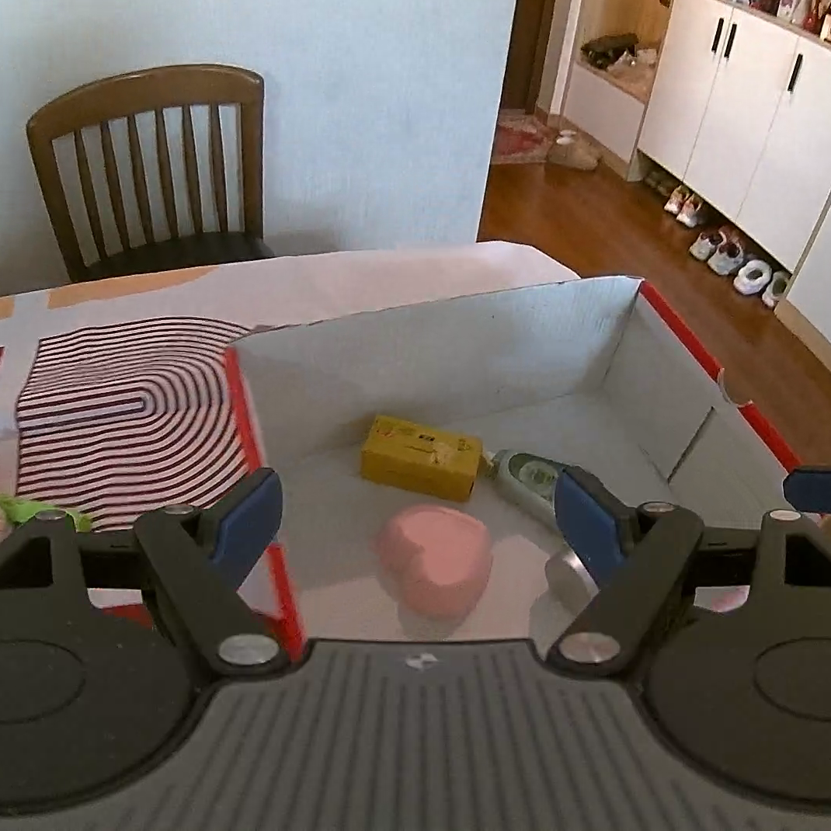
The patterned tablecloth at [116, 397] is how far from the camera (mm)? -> 379 mm.
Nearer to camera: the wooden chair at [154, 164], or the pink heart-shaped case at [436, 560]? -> The pink heart-shaped case.
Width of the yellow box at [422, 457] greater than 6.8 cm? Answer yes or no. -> No.
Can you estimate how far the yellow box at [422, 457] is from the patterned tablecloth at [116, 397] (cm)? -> 23 cm.
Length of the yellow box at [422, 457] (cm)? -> 7 cm.
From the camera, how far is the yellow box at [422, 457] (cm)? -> 35 cm.
